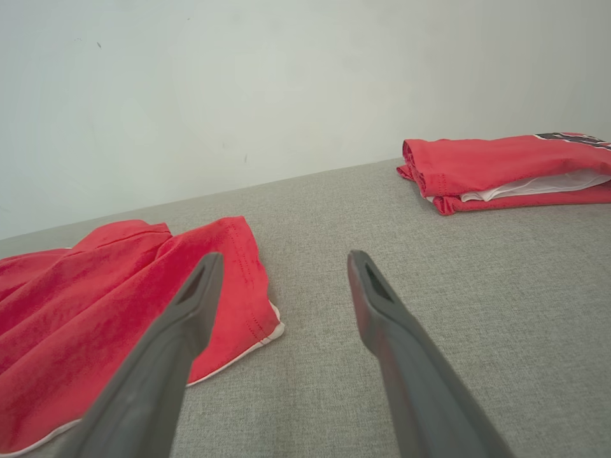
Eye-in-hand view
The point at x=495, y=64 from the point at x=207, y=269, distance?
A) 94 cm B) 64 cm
B
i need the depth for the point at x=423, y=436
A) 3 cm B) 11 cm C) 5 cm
C
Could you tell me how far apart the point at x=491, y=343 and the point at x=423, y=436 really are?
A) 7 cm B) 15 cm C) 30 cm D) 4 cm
B
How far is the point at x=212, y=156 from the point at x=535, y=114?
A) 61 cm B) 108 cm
A
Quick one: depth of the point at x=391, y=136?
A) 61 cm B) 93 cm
A
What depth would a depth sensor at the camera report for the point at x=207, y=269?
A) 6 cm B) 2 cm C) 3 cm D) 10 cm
D
